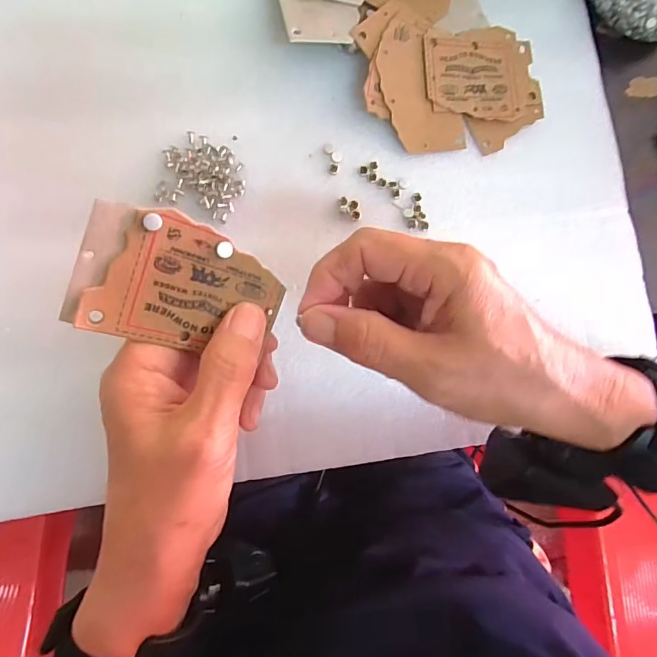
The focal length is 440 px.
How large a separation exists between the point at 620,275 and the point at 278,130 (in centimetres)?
24.8

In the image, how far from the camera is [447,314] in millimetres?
180

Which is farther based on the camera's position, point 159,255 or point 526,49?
point 526,49

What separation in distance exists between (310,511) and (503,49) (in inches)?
14.58

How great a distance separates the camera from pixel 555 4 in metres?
0.324

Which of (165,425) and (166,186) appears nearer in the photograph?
(165,425)

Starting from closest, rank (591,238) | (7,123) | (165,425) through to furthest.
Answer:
(165,425) < (7,123) < (591,238)

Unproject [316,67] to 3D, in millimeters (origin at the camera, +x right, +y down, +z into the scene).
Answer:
(-8, -170, 287)

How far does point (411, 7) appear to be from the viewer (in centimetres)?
29.1

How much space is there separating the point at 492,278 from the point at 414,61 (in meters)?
0.187

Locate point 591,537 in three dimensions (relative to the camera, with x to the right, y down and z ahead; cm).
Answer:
(33.6, 26.7, 56.7)

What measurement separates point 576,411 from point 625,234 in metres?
0.190

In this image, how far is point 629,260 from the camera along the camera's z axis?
303 millimetres

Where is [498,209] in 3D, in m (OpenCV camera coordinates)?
(0.113, -0.079, 0.295)

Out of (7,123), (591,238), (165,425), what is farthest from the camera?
(591,238)

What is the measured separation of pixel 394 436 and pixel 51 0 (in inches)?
13.67

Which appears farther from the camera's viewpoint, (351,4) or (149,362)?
(351,4)

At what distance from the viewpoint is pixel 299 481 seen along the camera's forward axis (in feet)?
1.288

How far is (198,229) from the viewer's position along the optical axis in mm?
186

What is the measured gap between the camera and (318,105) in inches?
11.24

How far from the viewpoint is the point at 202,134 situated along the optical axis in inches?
10.78

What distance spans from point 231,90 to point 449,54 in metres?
0.146

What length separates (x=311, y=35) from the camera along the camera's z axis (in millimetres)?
273
